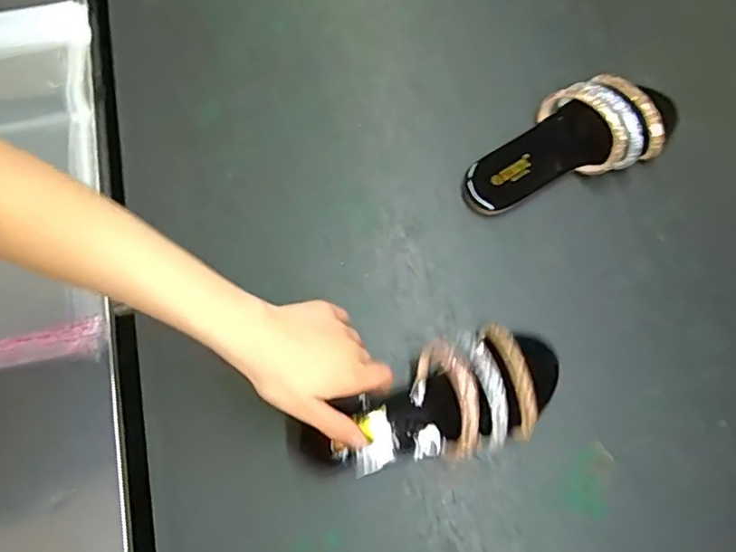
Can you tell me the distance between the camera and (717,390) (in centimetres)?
54.6

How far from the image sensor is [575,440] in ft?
1.724

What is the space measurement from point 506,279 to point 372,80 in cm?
26.5

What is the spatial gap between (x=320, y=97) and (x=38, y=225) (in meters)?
0.369

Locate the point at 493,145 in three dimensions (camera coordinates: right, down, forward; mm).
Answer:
(134, -140, 592)

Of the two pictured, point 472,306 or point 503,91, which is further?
point 503,91

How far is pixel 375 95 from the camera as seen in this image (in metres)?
0.614

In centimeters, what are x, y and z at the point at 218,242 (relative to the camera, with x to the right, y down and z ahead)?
(-15.5, -3.5, 57.6)

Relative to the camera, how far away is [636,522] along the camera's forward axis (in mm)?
509

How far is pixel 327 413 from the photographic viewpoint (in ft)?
1.347

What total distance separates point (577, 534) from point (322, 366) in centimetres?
30.0

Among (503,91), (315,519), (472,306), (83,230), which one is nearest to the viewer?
(83,230)

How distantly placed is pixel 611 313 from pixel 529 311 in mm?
86

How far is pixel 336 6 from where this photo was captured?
0.644 metres

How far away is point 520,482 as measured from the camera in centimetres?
51.8

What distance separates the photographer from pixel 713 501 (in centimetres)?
51.7

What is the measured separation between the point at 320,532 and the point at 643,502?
298 millimetres

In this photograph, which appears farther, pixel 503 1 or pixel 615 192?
pixel 503 1

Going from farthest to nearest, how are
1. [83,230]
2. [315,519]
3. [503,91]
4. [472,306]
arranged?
[503,91] → [472,306] → [315,519] → [83,230]

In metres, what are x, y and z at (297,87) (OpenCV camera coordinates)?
(-0.078, -0.208, 0.612)

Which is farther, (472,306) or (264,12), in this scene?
(264,12)

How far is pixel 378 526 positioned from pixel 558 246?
325 mm

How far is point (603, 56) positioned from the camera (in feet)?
2.101
